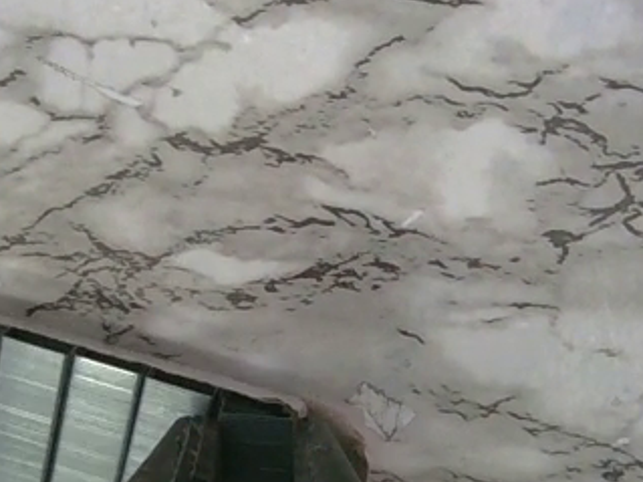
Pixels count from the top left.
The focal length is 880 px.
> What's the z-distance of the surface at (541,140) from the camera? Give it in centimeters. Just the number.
14.2
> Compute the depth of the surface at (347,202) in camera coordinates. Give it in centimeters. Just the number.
14.6
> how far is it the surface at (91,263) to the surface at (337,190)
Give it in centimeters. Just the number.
4.5
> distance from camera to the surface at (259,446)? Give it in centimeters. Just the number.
14.3
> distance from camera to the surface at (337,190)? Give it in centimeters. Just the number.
14.6
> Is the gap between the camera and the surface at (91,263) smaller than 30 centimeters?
yes
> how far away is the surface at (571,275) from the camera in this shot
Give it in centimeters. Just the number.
14.6
